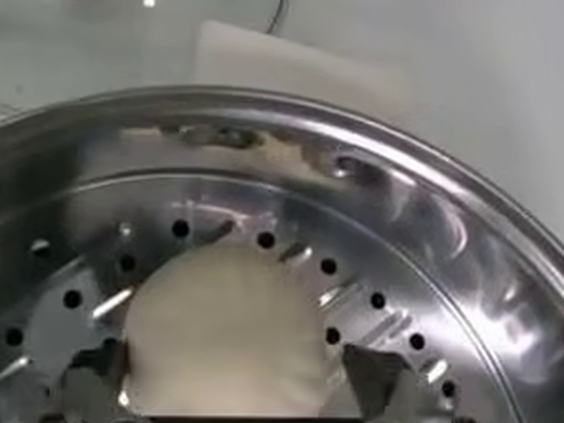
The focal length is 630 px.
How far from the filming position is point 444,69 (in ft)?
1.546

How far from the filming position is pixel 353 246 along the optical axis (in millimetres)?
255

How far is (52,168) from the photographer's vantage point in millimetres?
213

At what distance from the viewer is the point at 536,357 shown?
22.4 centimetres

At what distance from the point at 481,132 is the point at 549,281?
28.2 centimetres

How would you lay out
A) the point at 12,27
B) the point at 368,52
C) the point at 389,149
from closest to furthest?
the point at 389,149, the point at 12,27, the point at 368,52

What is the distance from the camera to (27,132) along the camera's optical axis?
18.0 cm

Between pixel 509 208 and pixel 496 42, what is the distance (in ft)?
1.062

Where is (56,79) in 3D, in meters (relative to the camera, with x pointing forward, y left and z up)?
(0.386, 0.145, 0.085)

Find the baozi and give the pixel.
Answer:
[221,334]

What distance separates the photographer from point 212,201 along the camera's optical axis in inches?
9.87

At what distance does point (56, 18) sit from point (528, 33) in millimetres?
351

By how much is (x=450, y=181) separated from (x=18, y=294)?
6.26 inches

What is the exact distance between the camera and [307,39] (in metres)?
0.445

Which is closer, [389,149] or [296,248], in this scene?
[389,149]

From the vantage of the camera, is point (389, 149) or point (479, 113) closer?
point (389, 149)

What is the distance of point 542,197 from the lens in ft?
1.547

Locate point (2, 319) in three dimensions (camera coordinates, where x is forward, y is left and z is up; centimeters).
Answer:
(22.1, 10.4, -4.0)
